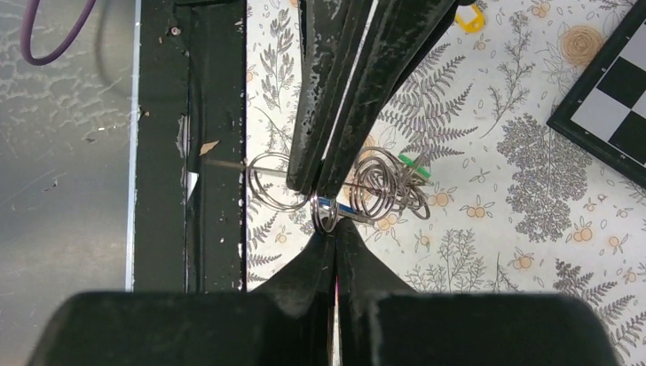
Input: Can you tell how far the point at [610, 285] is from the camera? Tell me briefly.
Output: Relative to the camera, the point at [610, 285] sits at a depth of 0.332 m.
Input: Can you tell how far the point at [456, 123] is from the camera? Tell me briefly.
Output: Relative to the camera, the point at [456, 123] sits at a depth of 0.368 m.
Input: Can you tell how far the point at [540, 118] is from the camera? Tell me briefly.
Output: Relative to the camera, the point at [540, 118] sits at a depth of 0.354 m.
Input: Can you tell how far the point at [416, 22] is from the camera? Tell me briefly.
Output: Relative to the camera, the point at [416, 22] sits at a depth of 0.079 m.
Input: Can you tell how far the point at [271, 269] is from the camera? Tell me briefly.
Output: Relative to the camera, the point at [271, 269] sits at a depth of 0.389 m.
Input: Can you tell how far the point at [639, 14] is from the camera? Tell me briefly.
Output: Relative to the camera, the point at [639, 14] sits at a depth of 0.326 m.
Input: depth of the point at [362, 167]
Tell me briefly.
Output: Relative to the camera, the point at [362, 167] sits at a depth of 0.377 m.
